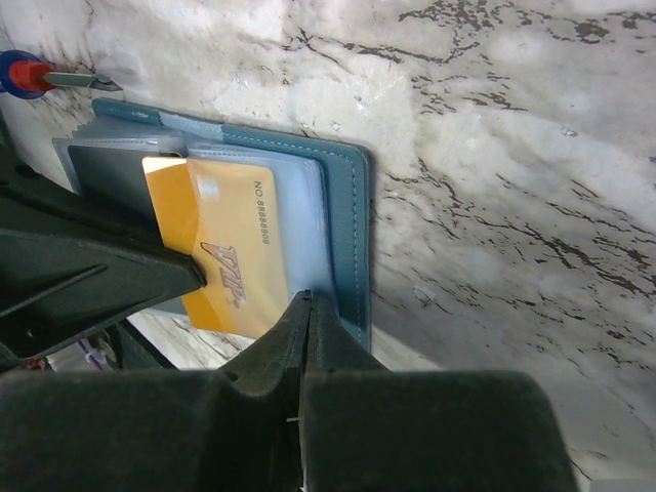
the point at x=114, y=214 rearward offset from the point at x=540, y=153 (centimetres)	7.9
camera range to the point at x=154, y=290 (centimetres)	16.5
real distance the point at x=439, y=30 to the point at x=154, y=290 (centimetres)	14.0
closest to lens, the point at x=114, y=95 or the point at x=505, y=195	point at x=505, y=195
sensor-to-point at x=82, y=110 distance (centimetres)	21.4
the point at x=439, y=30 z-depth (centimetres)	8.8
